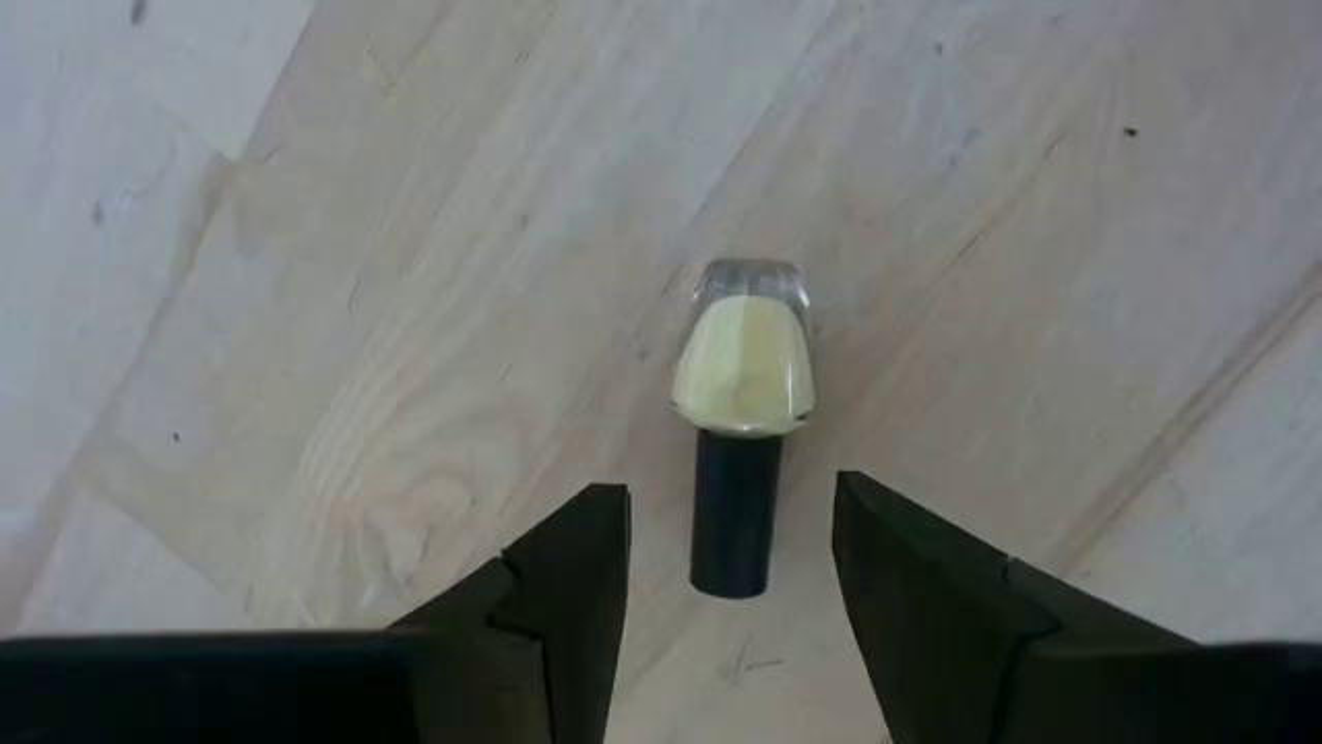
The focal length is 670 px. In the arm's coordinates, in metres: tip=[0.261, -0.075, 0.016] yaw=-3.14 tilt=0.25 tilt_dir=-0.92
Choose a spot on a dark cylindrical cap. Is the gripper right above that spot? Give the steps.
Dark cylindrical cap: at (734, 517)
Going straight down, the gripper lands at: (733, 470)
Error right in the picture ≈ 0.000 m
Error up in the picture ≈ -0.009 m
Picture right, in the arm's axes = (cos(yaw), sin(yaw)) = (cos(-3.14), sin(-3.14)) = (-1.000, -0.002)
Picture up, in the arm's axes = (-sin(yaw), cos(yaw)) = (0.002, -1.000)
Move = error right × picture right + error up × picture up = 0.000 × (-1.000, -0.002) + (-0.009) × (0.002, -1.000) = (0.000, 0.009) m
Goal = tip + move = (0.261, -0.075) + (0.000, 0.009) = (0.261, -0.066) m
Length of the move = √(0.000² + 0.009²) = 0.009 m
Lined up (within 0.02 m)? 0.009 < 0.02, so yes
